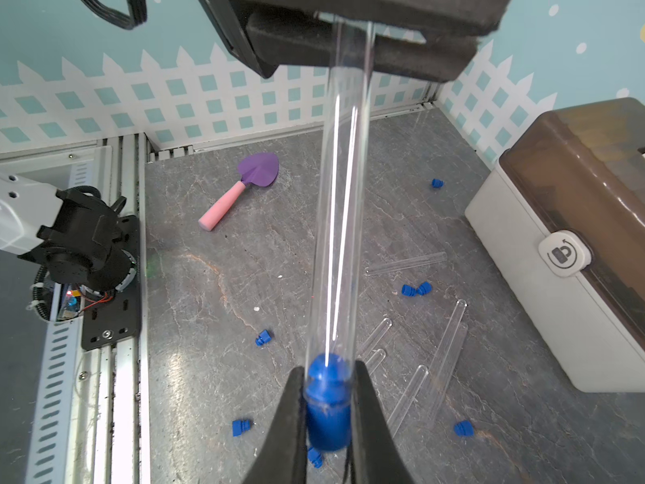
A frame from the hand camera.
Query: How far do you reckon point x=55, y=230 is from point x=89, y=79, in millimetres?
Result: 344 mm.
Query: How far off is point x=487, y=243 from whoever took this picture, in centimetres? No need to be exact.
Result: 49 cm.
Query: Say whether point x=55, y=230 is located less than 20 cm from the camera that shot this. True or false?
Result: False.
